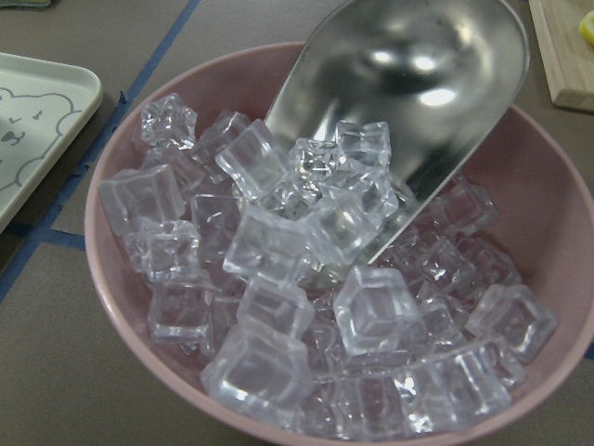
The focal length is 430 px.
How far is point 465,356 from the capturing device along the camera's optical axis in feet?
0.542

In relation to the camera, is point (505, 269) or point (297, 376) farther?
point (505, 269)

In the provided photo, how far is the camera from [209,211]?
209mm

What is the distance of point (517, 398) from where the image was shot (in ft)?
0.503

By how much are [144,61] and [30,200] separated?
16.0 centimetres

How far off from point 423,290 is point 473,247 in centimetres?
4.3

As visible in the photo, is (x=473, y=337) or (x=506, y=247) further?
(x=506, y=247)

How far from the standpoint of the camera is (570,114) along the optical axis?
1.175ft

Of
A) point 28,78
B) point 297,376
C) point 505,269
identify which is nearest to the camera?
point 297,376

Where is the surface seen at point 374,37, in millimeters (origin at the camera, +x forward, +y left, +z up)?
(211, -38, 92)

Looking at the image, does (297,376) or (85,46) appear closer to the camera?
(297,376)

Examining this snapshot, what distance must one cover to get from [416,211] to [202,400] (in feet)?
0.377

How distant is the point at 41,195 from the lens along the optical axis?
0.946 feet

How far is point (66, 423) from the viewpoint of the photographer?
210mm

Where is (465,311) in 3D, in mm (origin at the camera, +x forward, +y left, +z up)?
(194, -75, -39)

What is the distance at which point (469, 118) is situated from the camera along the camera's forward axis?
18.9 centimetres

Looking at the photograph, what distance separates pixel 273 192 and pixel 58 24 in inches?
13.22

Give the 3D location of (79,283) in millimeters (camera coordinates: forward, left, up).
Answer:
(252, 128, -34)

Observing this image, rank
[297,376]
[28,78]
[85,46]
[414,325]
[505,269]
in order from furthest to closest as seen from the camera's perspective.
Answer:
[85,46] → [28,78] → [505,269] → [414,325] → [297,376]

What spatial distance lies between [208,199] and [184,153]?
25 millimetres

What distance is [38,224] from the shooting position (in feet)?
0.903

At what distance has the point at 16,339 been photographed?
23.2 cm

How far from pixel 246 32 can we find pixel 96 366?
0.319 meters
